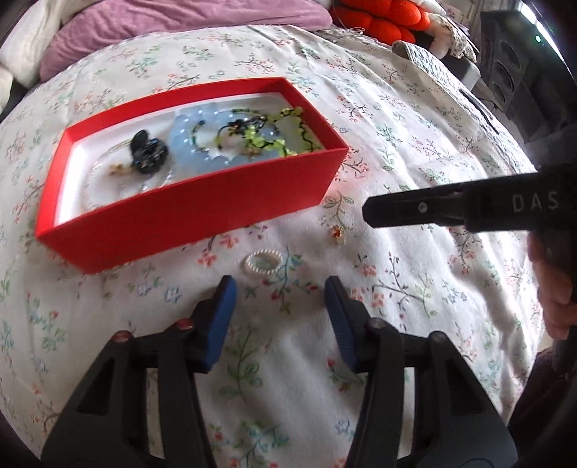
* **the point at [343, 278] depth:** 13 cm
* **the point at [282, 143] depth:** 11 cm
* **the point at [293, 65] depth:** 27 cm
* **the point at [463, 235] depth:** 16 cm
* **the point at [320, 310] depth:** 12 cm
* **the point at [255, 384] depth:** 10 cm
